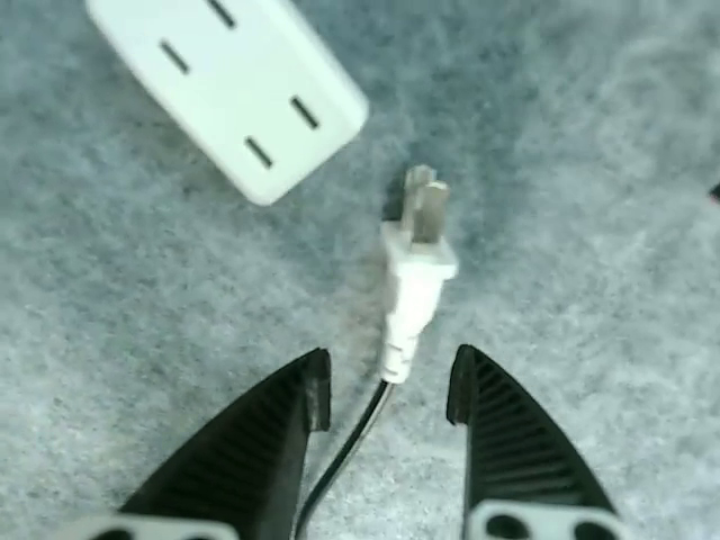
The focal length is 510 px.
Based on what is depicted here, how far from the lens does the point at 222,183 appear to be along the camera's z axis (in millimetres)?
119

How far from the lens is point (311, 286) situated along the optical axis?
130mm

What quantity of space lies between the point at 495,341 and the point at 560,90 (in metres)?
0.064

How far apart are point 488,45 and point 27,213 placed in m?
0.113

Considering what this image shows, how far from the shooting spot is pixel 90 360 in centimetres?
14.0

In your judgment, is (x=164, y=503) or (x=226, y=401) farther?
(x=226, y=401)

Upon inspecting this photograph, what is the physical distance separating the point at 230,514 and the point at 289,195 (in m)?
0.069

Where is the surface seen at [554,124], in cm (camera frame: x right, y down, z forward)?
(4.0, -3.2, 11.1)

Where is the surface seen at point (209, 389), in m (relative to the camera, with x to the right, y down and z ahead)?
(-0.046, 0.034, 0.145)

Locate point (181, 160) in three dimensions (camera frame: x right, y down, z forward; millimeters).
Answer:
(-44, -25, 117)

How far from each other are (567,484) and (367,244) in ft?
0.220

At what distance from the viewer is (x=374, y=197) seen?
11.9 centimetres

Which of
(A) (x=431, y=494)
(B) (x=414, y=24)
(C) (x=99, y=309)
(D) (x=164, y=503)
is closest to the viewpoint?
(D) (x=164, y=503)

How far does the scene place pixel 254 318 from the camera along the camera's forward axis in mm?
134

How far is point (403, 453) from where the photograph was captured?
0.505 feet

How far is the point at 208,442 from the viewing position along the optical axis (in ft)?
0.303

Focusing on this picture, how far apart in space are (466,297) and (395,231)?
2.7 centimetres

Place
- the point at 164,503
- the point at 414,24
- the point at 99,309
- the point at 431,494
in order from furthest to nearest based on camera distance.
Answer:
the point at 431,494, the point at 99,309, the point at 414,24, the point at 164,503

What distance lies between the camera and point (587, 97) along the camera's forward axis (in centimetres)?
10.9

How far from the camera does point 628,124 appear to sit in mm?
111

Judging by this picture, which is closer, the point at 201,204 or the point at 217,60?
the point at 217,60

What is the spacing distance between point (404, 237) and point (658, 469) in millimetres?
111

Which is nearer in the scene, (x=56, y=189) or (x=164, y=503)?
(x=164, y=503)
